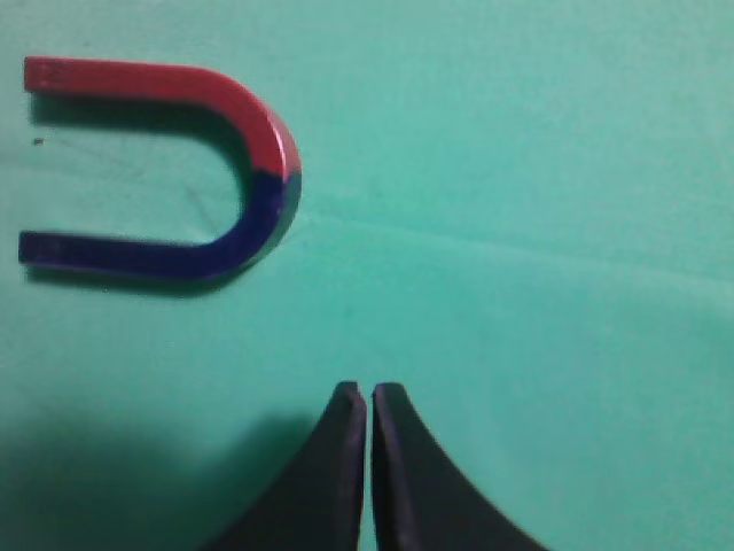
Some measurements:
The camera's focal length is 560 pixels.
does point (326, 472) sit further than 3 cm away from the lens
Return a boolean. true
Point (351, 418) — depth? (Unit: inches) 3.8 in
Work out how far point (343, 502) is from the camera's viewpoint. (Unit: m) 0.074 m
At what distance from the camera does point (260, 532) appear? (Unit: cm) 6.5 cm
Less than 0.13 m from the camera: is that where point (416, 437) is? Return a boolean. true
